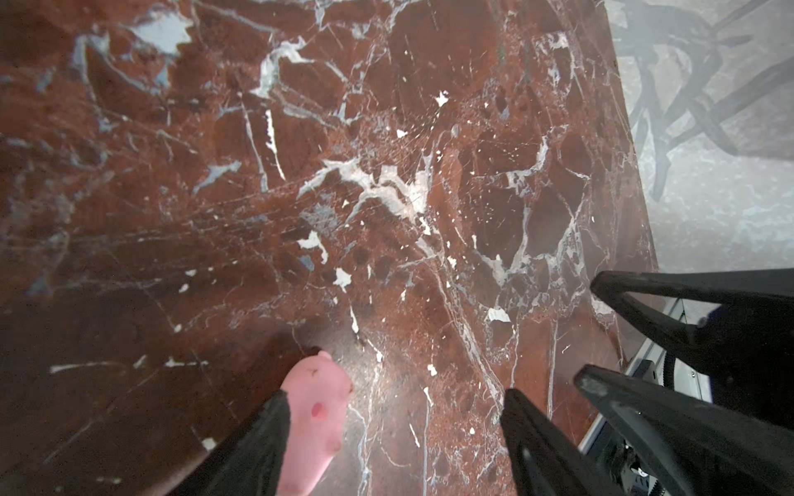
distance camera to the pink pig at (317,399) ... 0.117 m.
